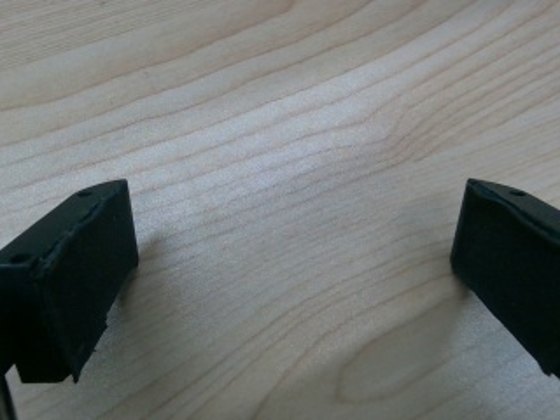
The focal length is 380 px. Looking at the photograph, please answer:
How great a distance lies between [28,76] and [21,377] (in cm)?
10.1

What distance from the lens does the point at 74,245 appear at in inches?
2.59

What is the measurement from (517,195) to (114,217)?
0.280 feet

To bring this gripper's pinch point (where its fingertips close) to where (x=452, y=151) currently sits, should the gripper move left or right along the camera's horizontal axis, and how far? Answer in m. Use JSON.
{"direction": "right", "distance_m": 0.046}

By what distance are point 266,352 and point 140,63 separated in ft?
0.330

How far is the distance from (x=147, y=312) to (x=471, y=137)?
4.25 inches

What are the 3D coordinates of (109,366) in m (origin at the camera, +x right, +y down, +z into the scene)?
(-0.041, 0.038, 0.090)

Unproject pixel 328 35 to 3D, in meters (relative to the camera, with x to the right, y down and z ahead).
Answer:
(0.017, -0.062, 0.134)

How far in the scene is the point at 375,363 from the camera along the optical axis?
0.304ft

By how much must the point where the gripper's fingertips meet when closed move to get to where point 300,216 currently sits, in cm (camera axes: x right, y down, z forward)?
(-0.1, 0.0, -0.5)

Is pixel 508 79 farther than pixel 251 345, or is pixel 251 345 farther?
pixel 508 79

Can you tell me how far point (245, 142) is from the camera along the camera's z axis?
0.116m

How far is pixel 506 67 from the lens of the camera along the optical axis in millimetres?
132

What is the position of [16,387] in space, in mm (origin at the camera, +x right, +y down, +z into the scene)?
(-61, 41, 86)

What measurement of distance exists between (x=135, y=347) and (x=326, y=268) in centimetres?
5.2

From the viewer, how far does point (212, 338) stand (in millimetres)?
94

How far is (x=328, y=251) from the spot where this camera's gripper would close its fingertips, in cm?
1.4

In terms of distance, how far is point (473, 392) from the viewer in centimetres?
9.1

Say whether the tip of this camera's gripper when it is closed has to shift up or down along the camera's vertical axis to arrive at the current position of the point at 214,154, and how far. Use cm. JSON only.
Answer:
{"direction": "up", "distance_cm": 1.9}

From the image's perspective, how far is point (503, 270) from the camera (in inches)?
3.05

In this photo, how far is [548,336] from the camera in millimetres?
67

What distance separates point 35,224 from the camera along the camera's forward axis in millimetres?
69

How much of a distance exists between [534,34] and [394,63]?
2.18 inches

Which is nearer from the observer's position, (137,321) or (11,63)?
(137,321)

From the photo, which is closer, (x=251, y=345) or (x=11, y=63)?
(x=251, y=345)
